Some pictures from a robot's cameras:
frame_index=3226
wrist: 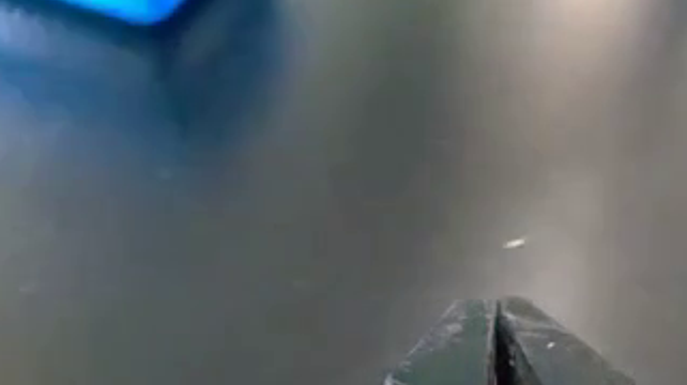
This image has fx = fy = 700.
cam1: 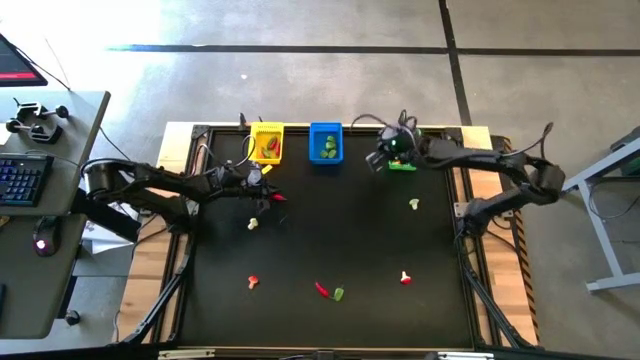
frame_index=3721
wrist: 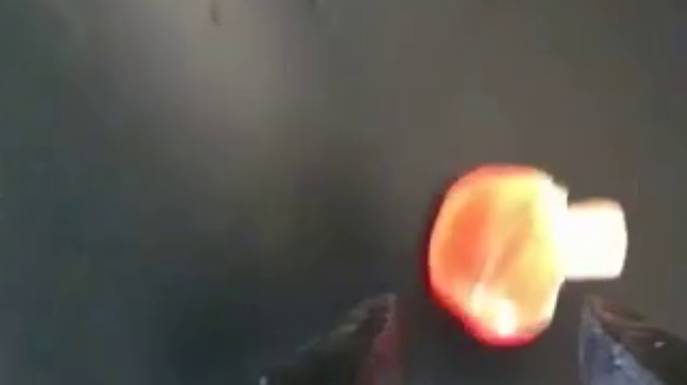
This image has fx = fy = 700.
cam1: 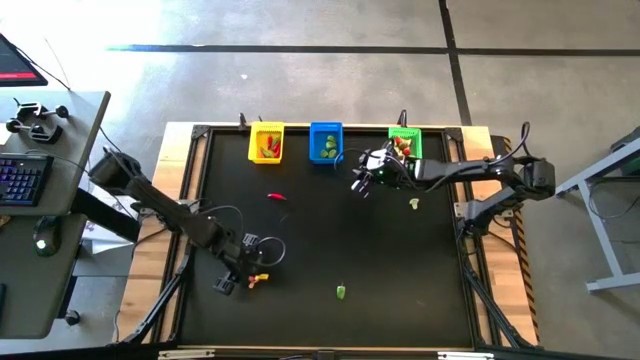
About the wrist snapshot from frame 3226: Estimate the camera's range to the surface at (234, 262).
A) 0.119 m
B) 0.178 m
B
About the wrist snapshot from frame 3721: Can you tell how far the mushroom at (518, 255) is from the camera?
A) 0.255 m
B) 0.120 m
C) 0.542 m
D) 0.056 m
B
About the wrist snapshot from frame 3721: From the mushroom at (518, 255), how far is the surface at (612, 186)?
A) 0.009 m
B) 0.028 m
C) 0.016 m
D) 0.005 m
B
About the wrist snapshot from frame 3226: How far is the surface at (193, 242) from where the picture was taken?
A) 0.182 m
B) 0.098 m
A
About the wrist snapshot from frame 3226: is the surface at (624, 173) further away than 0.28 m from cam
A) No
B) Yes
A
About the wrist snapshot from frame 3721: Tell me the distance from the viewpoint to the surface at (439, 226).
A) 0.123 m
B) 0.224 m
A
